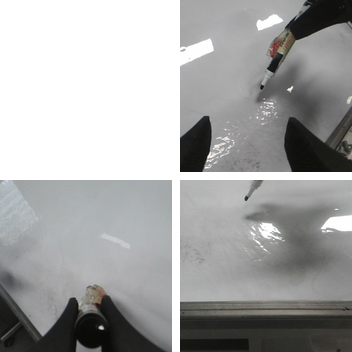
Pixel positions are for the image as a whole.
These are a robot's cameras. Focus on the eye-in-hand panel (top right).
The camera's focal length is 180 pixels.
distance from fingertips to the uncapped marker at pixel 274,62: 14.2 centimeters.
